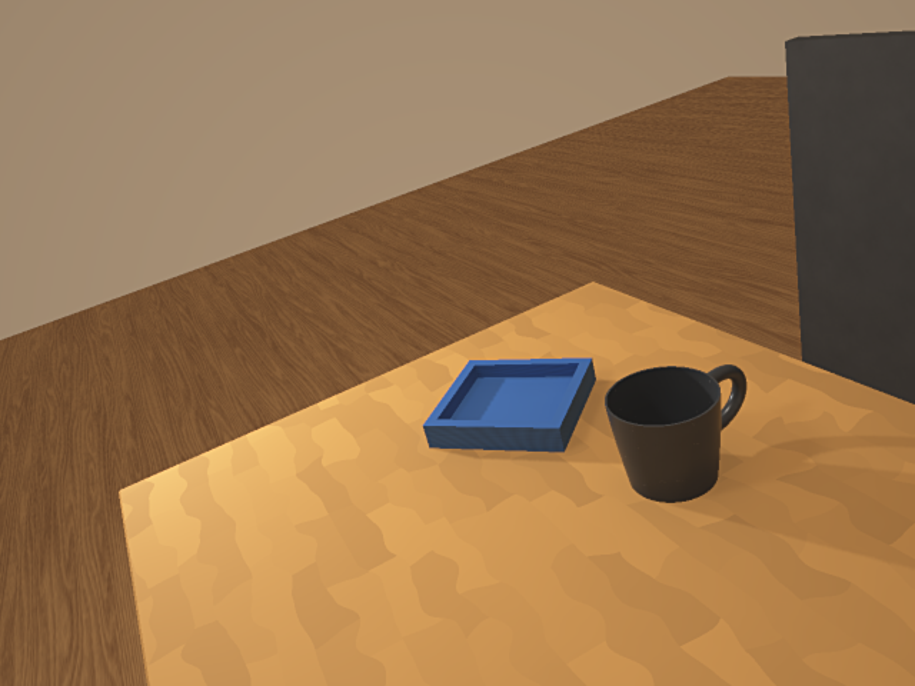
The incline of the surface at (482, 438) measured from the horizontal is 90 deg.
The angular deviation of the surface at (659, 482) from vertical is 8 deg.
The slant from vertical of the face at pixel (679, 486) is 8 deg.
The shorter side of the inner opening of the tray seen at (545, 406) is 9 cm.
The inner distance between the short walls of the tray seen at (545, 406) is 10 cm.
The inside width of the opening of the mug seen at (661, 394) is 7 cm.
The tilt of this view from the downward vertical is 65 deg.
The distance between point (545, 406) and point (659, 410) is 11 cm.
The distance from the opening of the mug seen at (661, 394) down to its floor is 6 cm.
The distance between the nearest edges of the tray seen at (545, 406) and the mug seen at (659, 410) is 5 cm.
